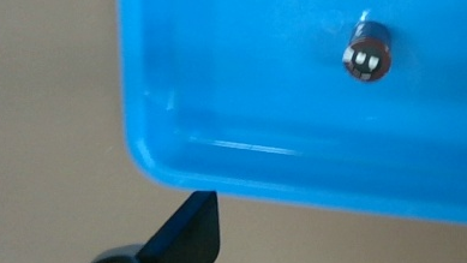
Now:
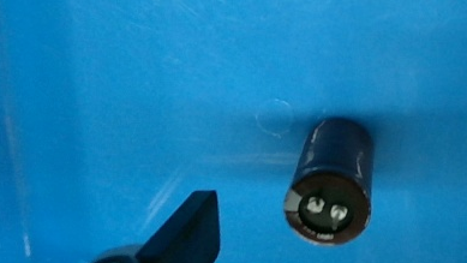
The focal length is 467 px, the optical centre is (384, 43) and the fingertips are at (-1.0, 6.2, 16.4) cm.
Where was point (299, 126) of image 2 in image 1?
[347, 26]
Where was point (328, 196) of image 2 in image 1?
[368, 52]
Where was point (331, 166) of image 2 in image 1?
[370, 36]
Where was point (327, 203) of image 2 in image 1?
[367, 56]
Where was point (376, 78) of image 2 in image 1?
out of view
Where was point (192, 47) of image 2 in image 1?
out of view
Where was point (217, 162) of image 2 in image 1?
[298, 50]
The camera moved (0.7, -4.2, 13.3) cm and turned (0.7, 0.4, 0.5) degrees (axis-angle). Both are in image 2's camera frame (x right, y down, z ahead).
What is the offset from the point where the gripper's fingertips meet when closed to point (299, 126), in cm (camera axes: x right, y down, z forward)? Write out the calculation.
Same point in image 1: (347, 26)
Lens distortion: small
Corrected for the turn = (347, 26) rotated by (-0.7, -0.4, -0.5) degrees = (344, 32)
Disparity in y = 32 − 126 = -94 px
Pixels from centre = 32 − 43 = -11 px
Depth = (focal length × move down − pixels from centre × move ahead) / disparity = (467 × (-4.2) − (-11) × 13.3) / (-94) = (-1961.4 − (-146.3)) / (-94) = -1815.1 / (-94) = 19.3 cm
Right of the camera = (x − centre x) × depth / focal length = (299 − 384) × 19.3 / 467 = -3.5 cm
Down from the camera = (y − centre y) × depth / focal length = (126 − 43) × 19.3 / 467 = 3.4 cm
From the fingertips = (right, down, depth) − fingertips = (-3.5, 3.4, 19.3) − (-1.0, 6.2, 16.4) = (-2.5, -2.8, 2.9) cm
Is that point where the fingertips would close? no
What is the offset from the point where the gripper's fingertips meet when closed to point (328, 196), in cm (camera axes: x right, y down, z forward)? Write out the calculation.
Same point in image 1: (368, 52)
Lens distortion: small
Corrected for the turn = (368, 52) rotated by (-0.7, -0.4, -0.5) degrees = (365, 58)
Disparity in y = 58 − 196 = -138 px
Pixels from centre = 58 − 43 = 15 px
Depth = (focal length × move down − pixels from centre × move ahead) / disparity = (467 × (-4.2) − 15 × 13.3) / (-138) = (-1961.4 − 199.5) / (-138) = -2160.9 / (-138) = 15.7 cm
Right of the camera = (x − centre x) × depth / focal length = (328 − 384) × 15.7 / 467 = -1.9 cm
Down from the camera = (y − centre y) × depth / focal length = (196 − 43) × 15.7 / 467 = 5.1 cm
From the fingertips = (right, down, depth) − fingertips = (-1.9, 5.1, 15.7) − (-1.0, 6.2, 16.4) = (-0.9, -1.1, -0.7) cm
Is that point where the fingertips would close? maybe
